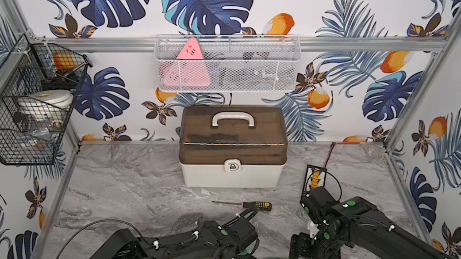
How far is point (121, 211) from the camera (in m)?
1.049
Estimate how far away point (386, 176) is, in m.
1.137
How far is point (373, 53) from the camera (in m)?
0.992
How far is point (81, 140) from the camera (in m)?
1.264
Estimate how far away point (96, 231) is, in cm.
100.1
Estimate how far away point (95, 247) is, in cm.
96.8
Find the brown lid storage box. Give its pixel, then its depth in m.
(220, 146), 0.945 m
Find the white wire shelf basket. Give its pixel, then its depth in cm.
(230, 63), 95.4 cm
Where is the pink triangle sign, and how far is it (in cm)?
(189, 66), 94.6 cm
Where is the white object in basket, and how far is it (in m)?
(53, 100), 0.817 m
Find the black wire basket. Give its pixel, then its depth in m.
(24, 117), 0.959 m
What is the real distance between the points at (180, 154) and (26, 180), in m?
0.465
